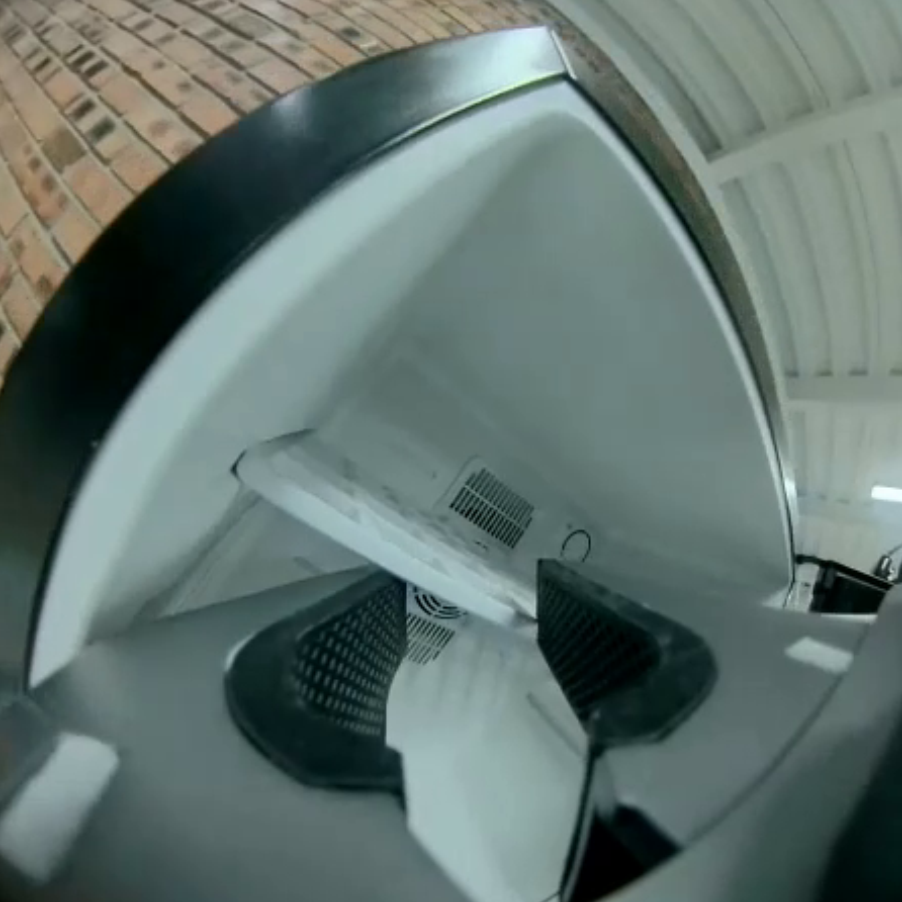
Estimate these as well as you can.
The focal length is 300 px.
Input: Is the breadth of the vent located at (486, 502) smaller than 2 centimetres?
Output: No.
Input: Let me know the depth of the vent located at (486, 502). I need it in cm.
Output: 28.2
